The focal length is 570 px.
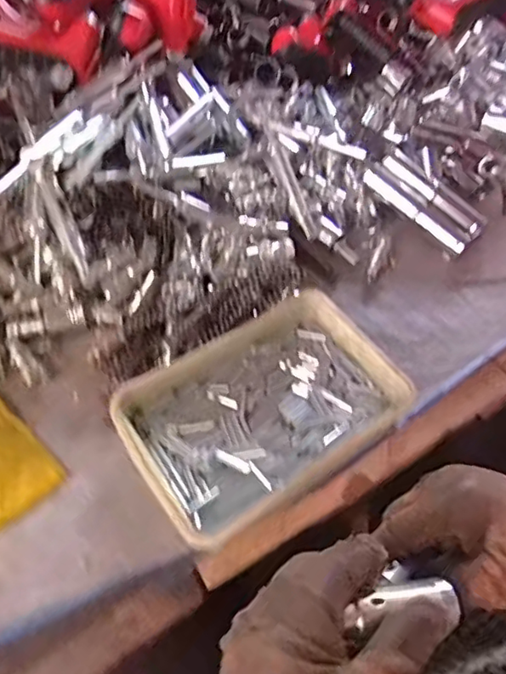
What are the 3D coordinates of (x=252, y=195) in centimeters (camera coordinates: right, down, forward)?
(-0.1, -14.7, 58.4)

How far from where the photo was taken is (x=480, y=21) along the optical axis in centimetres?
75.8

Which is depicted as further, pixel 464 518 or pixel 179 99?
pixel 179 99

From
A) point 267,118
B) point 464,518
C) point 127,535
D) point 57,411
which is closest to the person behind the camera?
point 464,518

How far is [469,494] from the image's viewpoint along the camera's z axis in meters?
0.33

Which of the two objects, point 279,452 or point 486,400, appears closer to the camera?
point 279,452

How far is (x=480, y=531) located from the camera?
31.7 cm

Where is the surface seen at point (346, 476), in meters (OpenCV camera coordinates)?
(0.071, 0.105, 0.436)

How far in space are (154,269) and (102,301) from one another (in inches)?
2.13

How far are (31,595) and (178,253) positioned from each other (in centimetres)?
30.5

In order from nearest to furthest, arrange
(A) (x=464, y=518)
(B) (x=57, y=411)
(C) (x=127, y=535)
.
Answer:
1. (A) (x=464, y=518)
2. (C) (x=127, y=535)
3. (B) (x=57, y=411)

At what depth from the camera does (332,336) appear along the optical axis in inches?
19.66

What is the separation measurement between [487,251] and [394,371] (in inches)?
8.66

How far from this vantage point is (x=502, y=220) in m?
0.62

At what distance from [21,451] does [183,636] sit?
0.19 metres

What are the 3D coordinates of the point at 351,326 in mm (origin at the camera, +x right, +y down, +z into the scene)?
(83, -9, 475)

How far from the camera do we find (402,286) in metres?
0.56

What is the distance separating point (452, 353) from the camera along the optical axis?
1.656 ft

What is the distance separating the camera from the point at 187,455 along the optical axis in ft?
1.43

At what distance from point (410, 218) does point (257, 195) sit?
16.2 cm

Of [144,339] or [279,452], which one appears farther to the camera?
[144,339]

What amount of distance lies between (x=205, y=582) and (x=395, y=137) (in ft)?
1.65

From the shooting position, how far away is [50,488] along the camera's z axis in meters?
0.43
